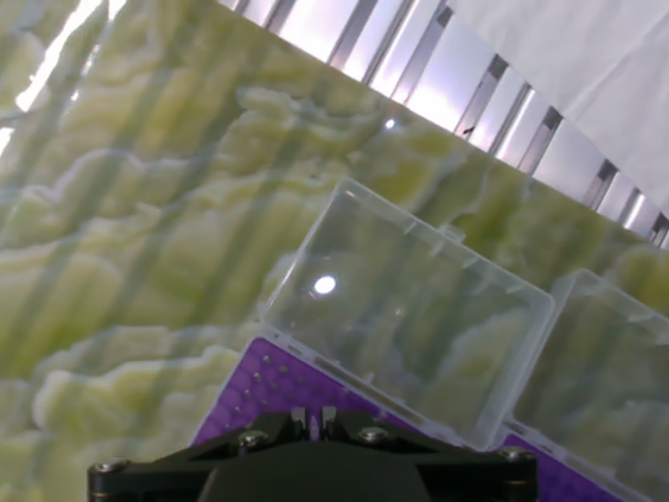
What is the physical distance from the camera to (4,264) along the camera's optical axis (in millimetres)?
323

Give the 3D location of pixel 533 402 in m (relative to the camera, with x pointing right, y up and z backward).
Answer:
(0.103, -0.079, -0.331)

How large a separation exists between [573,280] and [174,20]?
25.2 cm

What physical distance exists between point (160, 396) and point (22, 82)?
0.587ft

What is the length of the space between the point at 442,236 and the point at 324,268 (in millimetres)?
65

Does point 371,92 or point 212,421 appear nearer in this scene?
point 212,421

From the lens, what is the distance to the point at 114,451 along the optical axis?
32.2 centimetres

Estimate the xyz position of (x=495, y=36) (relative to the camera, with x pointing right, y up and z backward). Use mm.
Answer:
(86, 115, -340)

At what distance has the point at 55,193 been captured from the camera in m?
0.326

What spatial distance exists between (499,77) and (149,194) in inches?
7.73

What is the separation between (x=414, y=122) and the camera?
335 millimetres

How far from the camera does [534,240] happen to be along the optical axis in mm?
335

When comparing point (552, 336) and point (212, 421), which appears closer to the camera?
point (212, 421)

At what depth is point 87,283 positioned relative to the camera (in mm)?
325

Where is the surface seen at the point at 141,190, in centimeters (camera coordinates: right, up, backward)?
(-10.1, 3.2, -32.8)

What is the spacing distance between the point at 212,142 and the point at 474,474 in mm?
250

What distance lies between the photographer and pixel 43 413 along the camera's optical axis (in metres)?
0.321

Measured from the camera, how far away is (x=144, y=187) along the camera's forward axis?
32.8cm

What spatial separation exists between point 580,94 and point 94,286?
0.276 meters

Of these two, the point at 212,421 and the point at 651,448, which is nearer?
the point at 212,421

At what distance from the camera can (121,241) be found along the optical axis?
0.326m
